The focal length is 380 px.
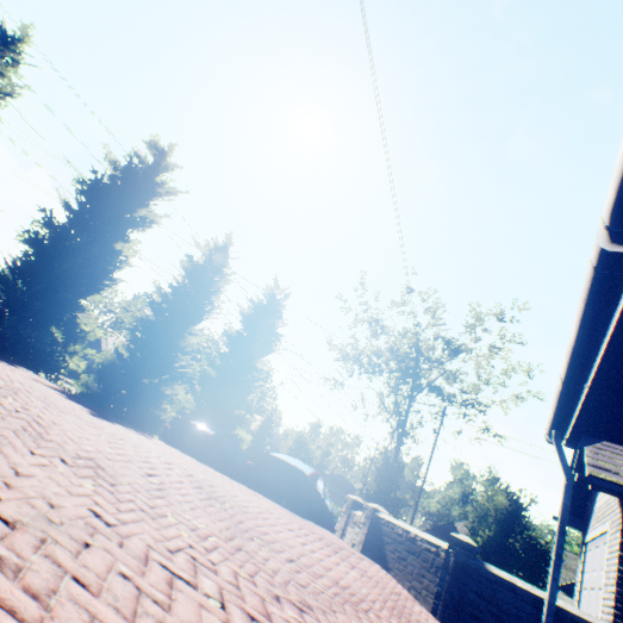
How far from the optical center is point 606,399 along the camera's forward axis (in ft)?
17.5

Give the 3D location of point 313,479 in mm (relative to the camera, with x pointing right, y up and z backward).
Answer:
(23, -4669, -10839)

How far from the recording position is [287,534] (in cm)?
564

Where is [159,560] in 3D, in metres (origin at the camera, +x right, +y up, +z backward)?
(-1.06, -1.71, -2.65)

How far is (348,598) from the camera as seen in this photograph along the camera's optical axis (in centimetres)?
429

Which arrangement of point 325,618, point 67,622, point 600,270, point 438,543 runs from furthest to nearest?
point 438,543 > point 325,618 > point 600,270 > point 67,622

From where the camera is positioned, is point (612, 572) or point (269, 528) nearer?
point (269, 528)

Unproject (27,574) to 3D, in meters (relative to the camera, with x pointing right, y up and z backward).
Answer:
(-1.31, -1.21, -1.73)

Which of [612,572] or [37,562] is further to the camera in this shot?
[612,572]

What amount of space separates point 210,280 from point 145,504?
52.6 feet

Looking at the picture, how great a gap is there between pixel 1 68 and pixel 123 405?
12.7m

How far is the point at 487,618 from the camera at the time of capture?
18.3 ft

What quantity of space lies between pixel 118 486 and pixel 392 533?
5.52m

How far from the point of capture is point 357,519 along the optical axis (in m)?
8.50

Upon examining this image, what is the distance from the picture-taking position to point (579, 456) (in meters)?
11.2

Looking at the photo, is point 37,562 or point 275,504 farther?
point 275,504

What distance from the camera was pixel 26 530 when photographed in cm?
208

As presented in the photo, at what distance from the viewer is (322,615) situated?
3.36 m

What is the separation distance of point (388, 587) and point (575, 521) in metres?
9.34

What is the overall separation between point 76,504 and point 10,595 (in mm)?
1342

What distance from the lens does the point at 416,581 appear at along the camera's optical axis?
634 cm

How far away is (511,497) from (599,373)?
1723cm

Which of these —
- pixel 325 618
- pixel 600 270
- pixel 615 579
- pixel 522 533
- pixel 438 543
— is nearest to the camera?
pixel 600 270
